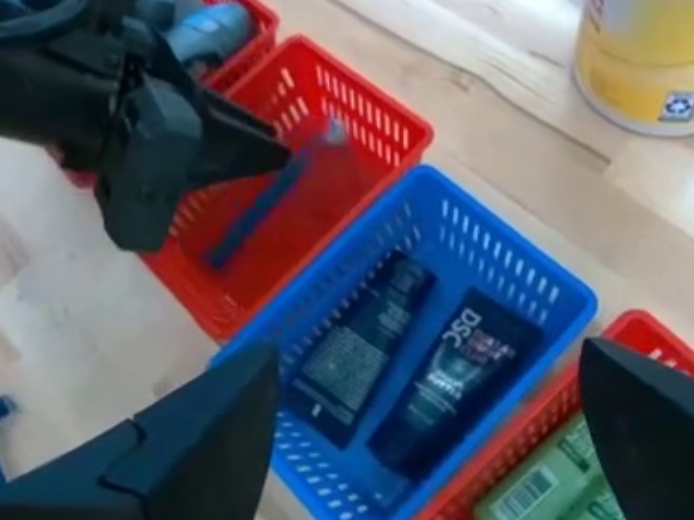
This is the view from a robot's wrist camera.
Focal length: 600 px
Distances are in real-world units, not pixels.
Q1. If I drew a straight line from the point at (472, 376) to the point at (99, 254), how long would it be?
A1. roughly 247 mm

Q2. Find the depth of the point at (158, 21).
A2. The point at (158, 21) sits about 331 mm away.

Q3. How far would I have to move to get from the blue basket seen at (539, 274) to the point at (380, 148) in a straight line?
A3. Around 132 mm, point to point.

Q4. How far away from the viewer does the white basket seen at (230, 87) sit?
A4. I can't see the white basket here.

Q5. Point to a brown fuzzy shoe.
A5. I can't find the brown fuzzy shoe in this picture.

